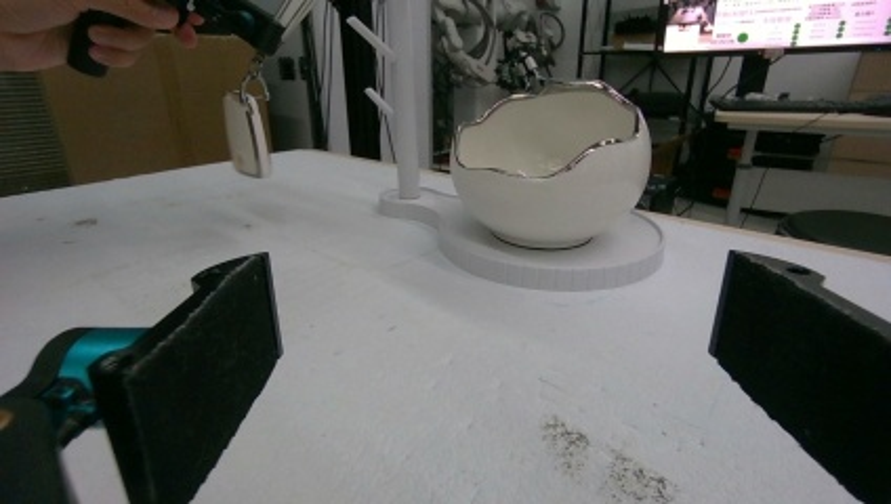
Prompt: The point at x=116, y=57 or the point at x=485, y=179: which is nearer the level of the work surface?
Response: point at x=485, y=179

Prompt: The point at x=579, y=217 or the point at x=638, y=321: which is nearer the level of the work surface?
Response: point at x=638, y=321

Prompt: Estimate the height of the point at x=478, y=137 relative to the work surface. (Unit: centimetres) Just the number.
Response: 8.1

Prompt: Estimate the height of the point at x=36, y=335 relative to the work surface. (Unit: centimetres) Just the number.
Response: 0.0

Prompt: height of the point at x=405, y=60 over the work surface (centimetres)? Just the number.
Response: 13.4

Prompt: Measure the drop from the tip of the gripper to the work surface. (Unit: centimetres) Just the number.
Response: 8.4

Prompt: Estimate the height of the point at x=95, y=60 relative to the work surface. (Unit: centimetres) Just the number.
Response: 13.7

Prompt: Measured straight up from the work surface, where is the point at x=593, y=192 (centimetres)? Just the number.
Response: 6.1

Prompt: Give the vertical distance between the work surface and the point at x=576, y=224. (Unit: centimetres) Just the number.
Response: 3.9

